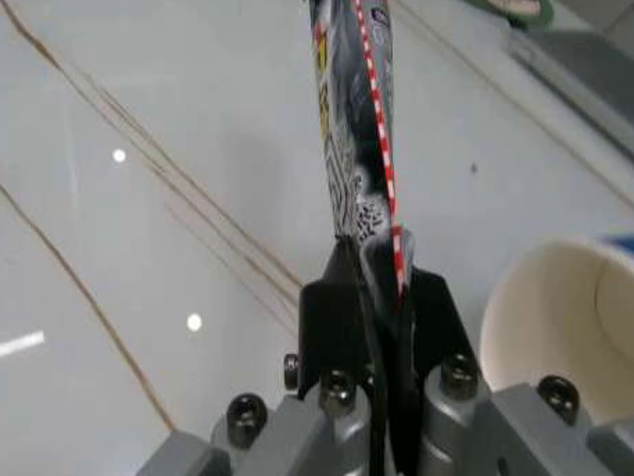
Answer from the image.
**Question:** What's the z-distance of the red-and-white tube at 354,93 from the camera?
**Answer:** Approx. 135 millimeters

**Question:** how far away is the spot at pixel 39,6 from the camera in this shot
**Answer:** Approx. 335 millimeters

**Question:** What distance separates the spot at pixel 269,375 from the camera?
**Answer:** Approx. 201 millimeters

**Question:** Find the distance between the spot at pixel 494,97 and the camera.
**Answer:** Approx. 433 millimeters

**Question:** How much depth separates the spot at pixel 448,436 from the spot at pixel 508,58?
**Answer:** Approx. 419 millimeters

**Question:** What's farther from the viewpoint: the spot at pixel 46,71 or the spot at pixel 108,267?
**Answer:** The spot at pixel 46,71

